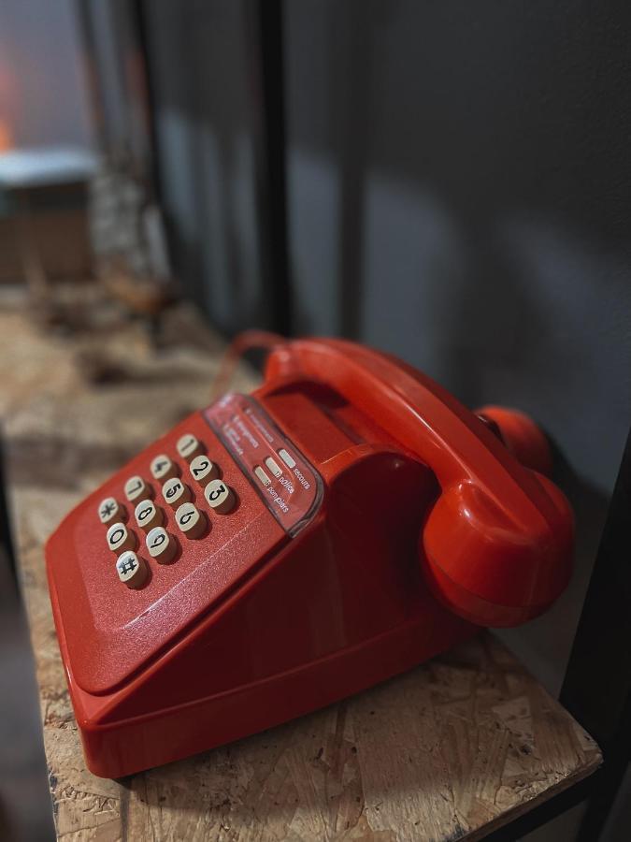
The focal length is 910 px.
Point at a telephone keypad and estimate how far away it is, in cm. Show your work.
Position in the image: (156, 514)
Endpoints: (117, 570), (210, 459)
Size in the image = sqrt((210 - 117)^2 + (570 - 459)^2) = 145 px
Actual size: about 6.2 cm
Distance = focal length * actual size / size in the image = 910 * 6.2 / 145 = 38.9 cm
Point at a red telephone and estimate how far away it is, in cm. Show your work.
Position in the image: (296, 552)
Endpoints: (64, 660), (543, 440)
Size in the image = sqrt((543 - 64)^2 + (660 - 440)^2) = 527 px
Actual size: about 21.2 cm
Distance = focal length * actual size / size in the image = 910 * 21.2 / 527 = 36.6 cm
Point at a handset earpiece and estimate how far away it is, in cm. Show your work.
Position in the image: (474, 476)
Endpoints: (320, 339), (555, 597)
Size in the image = sqrt((555 - 320)^2 + (597 - 339)^2) = 349 px
Actual size: about 13.9 cm
Distance = focal length * actual size / size in the image = 910 * 13.9 / 349 = 36.2 cm
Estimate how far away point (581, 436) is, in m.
0.423
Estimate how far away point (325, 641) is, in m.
0.368
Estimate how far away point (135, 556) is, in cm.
38.0
